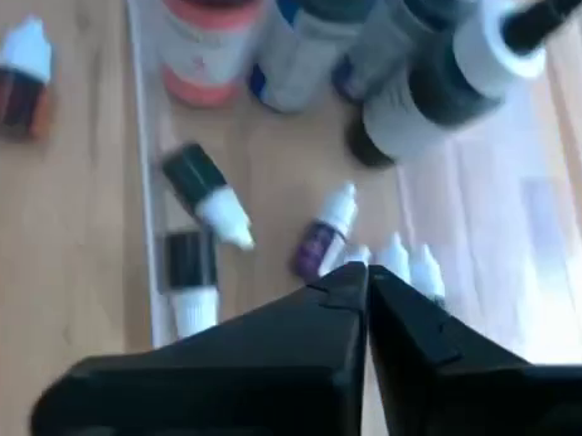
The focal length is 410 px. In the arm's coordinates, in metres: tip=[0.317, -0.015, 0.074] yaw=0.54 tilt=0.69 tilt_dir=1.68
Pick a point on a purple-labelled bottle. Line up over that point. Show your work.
Purple-labelled bottle: at (321, 245)
Spot straight below the gripper: (293, 294)
Gap right in the picture ≈ 0.009 m
Gap up in the picture ≈ 0.021 m
Picture right, in the arm's axes = (cos(yaw), sin(yaw)) = (cos(0.54), sin(0.54)) = (0.858, 0.514)
Picture up, in the arm's axes = (-sin(yaw), cos(yaw)) = (-0.514, 0.858)
Move = gap right × picture right + gap up × picture up = 0.009 × (0.858, 0.514) + 0.021 × (-0.514, 0.858) = (-0.003, 0.023) m
New position = tip + move = (0.317, -0.015) + (-0.003, 0.023) = (0.314, 0.008) m
Length of the move = √((-0.003)² + 0.023²) = 0.023 m
Lined up already (within 0.02 m)? 0.023 ≥ 0.02, so no
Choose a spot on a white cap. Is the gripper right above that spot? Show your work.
White cap: at (25, 52)
Spot straight below the gripper: (293, 294)
Gap right in the picture ≈ -0.113 m
Gap up in the picture ≈ 0.089 m
Picture right, in the arm's axes = (cos(yaw), sin(yaw)) = (cos(0.54), sin(0.54)) = (0.858, 0.514)
Picture up, in the arm's axes = (-sin(yaw), cos(yaw)) = (-0.514, 0.858)
Move = gap right × picture right + gap up × picture up = -0.113 × (0.858, 0.514) + 0.089 × (-0.514, 0.858) = (-0.143, 0.018) m
New position = tip + move = (0.317, -0.015) + (-0.143, 0.018) = (0.174, 0.003) m
Length of the move = √((-0.143)² + 0.018²) = 0.144 m
Lined up (within 0.02 m)? 0.144 ≥ 0.02, so no
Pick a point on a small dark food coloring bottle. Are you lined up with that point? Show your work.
Small dark food coloring bottle: at (484, 57)
Spot straight below the gripper: (293, 294)
Gap right in the picture ≈ 0.038 m
Gap up in the picture ≈ 0.072 m
Picture right, in the arm's axes = (cos(yaw), sin(yaw)) = (cos(0.54), sin(0.54)) = (0.858, 0.514)
Picture up, in the arm's axes = (-sin(yaw), cos(yaw)) = (-0.514, 0.858)
Move = gap right × picture right + gap up × picture up = 0.038 × (0.858, 0.514) + 0.072 × (-0.514, 0.858) = (-0.004, 0.081) m
New position = tip + move = (0.317, -0.015) + (-0.004, 0.081) = (0.313, 0.066) m
Length of the move = √((-0.004)² + 0.081²) = 0.081 m
Lined up (within 0.02 m)? 0.081 ≥ 0.02, so no
